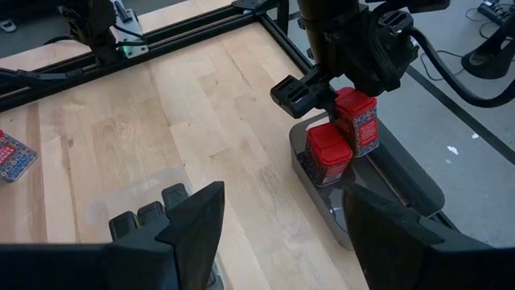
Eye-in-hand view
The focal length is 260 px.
### For a two-finger grasp, how wide is the red-topped box at (327,149) in centimetres?
about 6.7 centimeters

### Depth reading at the red-topped spice tin at (356,105) in centimetres?
about 32.7 centimeters

